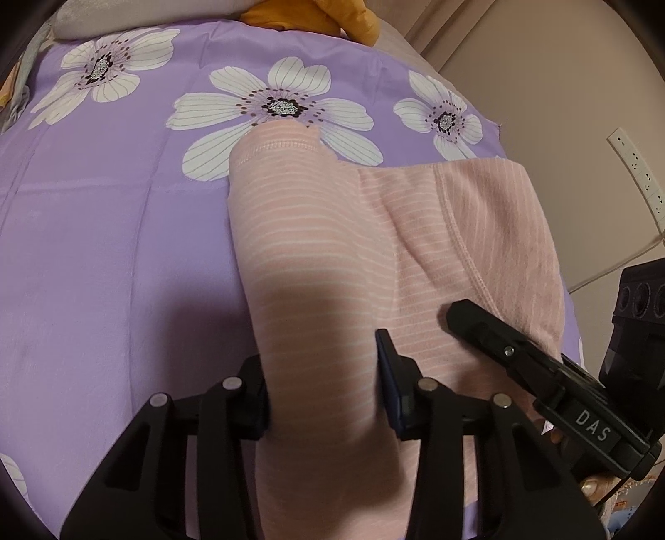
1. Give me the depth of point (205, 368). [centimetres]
11.1 centimetres.
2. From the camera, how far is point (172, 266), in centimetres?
12.3 centimetres.
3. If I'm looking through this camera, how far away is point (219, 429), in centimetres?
5.4 centimetres.
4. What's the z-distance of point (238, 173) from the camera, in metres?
0.121 metres.
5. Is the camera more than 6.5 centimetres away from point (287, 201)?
Yes.
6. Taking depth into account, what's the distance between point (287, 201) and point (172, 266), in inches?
3.1 inches.
